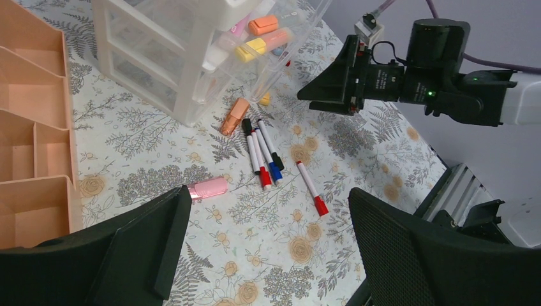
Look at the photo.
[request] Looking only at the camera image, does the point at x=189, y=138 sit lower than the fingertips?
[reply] No
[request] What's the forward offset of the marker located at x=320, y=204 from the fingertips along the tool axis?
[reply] 160 millimeters
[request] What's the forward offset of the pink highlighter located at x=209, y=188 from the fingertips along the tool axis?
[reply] 140 millimeters
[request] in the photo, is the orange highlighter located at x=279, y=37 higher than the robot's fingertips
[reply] Yes
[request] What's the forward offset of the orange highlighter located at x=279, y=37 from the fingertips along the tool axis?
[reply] 303 millimeters
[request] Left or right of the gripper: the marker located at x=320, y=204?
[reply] Right
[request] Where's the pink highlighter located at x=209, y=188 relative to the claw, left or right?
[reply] Left
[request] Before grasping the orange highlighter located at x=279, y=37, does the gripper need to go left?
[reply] No
